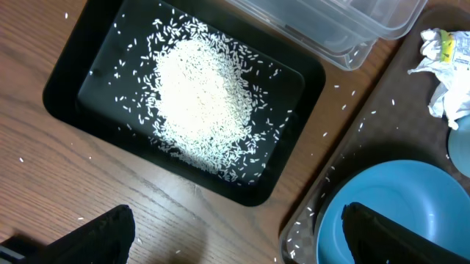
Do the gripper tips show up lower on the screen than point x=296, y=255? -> No.
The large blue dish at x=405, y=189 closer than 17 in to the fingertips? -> yes
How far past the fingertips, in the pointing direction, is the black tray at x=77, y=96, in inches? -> About 8.1 in along the axis.
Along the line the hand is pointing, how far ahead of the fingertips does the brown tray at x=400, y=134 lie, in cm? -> The brown tray at x=400, y=134 is 21.5 cm ahead.
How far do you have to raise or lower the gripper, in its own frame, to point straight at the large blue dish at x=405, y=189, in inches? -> Move the gripper 5.3 in down.
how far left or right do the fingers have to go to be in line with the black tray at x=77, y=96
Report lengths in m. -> Around 0.192 m to the left.
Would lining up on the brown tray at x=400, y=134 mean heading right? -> yes
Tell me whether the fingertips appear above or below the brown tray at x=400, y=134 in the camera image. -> The fingertips appear below the brown tray at x=400, y=134 in the camera image.
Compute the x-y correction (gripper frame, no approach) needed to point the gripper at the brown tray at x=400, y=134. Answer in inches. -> Move the gripper 8.7 in to the right and 2.8 in down.
